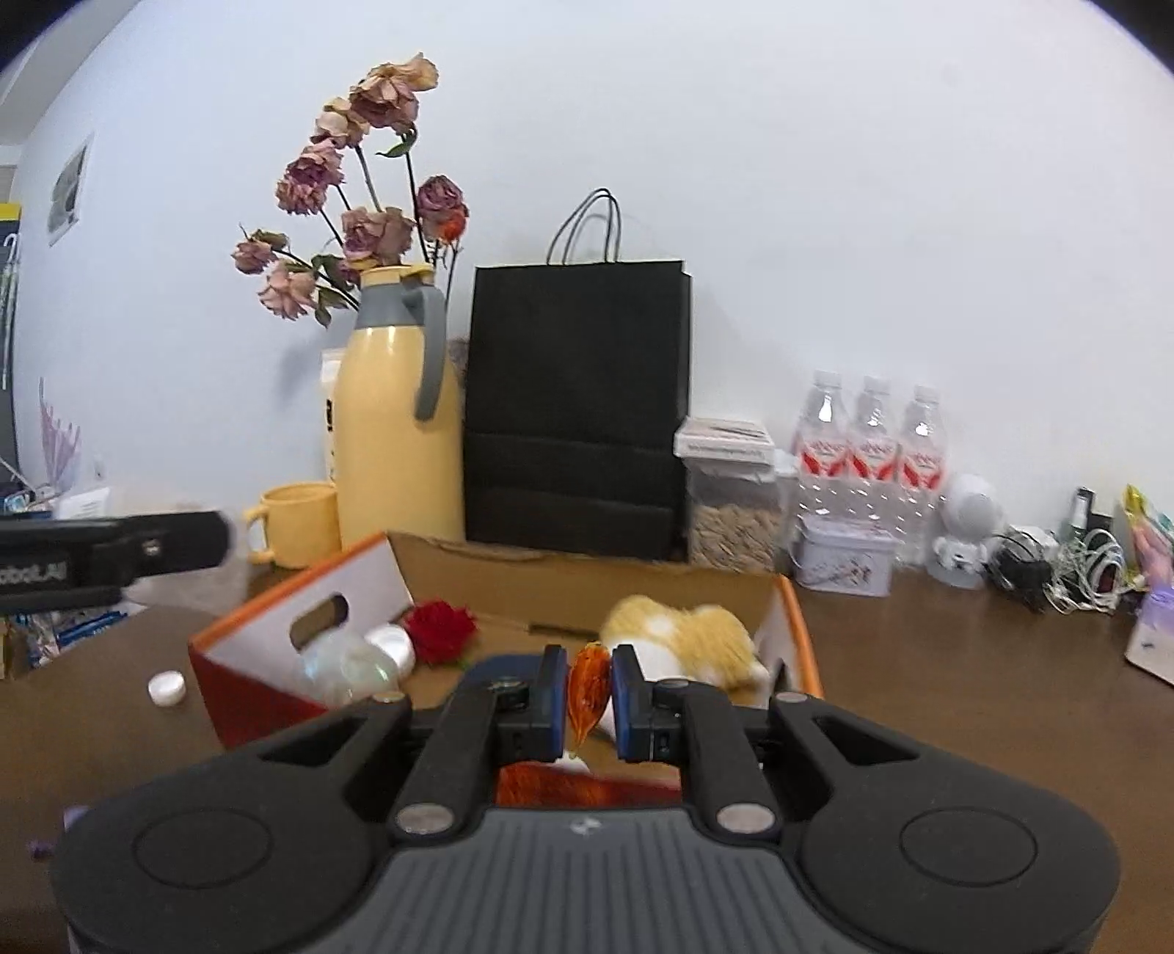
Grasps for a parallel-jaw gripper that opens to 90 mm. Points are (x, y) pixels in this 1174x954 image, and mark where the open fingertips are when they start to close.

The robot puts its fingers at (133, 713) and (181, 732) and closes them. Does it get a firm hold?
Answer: No

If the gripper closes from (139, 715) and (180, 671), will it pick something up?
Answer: Yes

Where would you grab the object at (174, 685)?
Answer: [[139, 703], [198, 682]]

